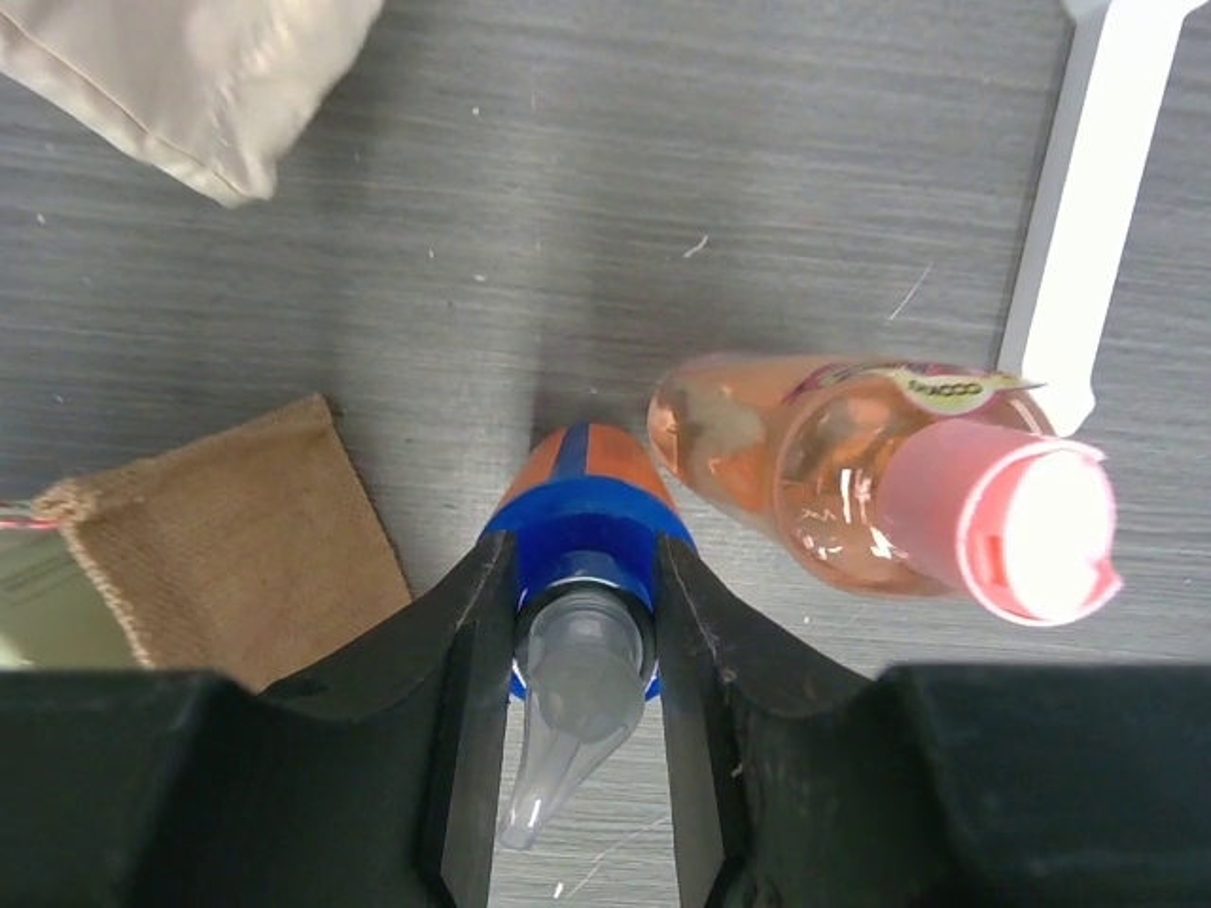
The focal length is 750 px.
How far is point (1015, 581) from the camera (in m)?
0.11
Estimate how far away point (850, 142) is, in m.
0.30
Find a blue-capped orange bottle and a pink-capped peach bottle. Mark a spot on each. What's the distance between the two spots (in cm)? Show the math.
Blue-capped orange bottle: pixel (587, 509), depth ~ 16.6 cm
Pink-capped peach bottle: pixel (905, 477), depth ~ 13.4 cm
Offset across the image ~ 5.8 cm
Depth offset = 16.6 - 13.4 = 3.2 cm
Distance = sqrt(offset across the image**2 + depth offset**2) = sqrt(5.8**2 + 3.2**2) = 6.6 cm
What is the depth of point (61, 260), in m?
0.29
